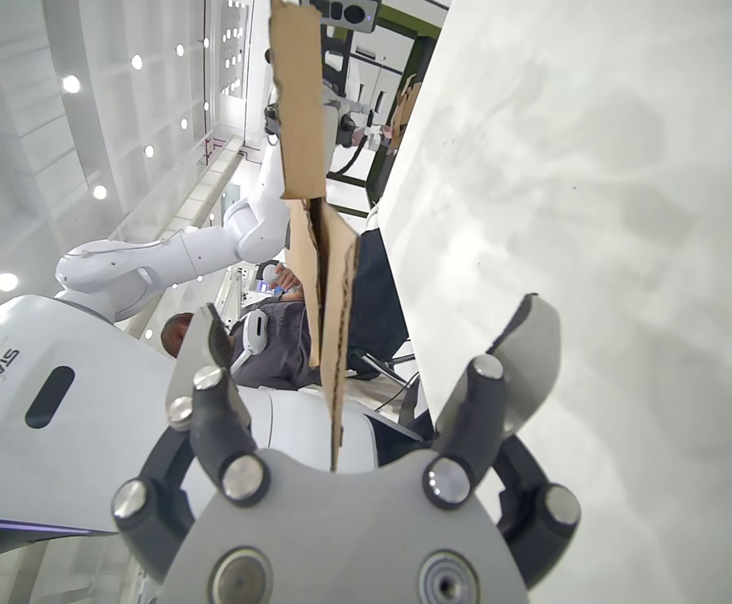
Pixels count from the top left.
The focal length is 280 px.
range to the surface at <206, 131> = 595 cm
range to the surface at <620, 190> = 17 cm
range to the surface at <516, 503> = 6 cm
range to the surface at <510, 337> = 8 cm
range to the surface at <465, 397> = 7 cm
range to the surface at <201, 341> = 9 cm
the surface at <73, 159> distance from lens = 339 cm
